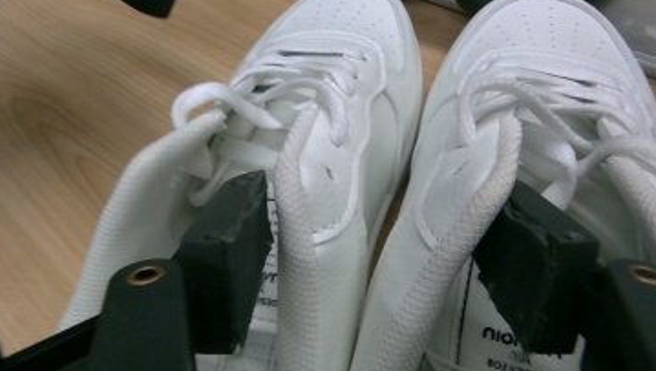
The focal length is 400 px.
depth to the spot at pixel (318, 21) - 8 inches
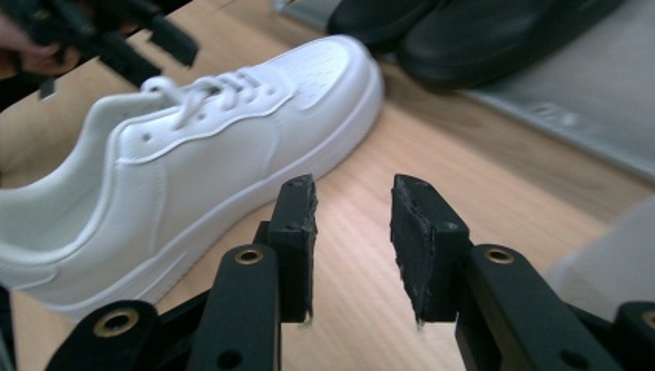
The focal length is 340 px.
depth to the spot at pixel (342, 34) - 12 inches
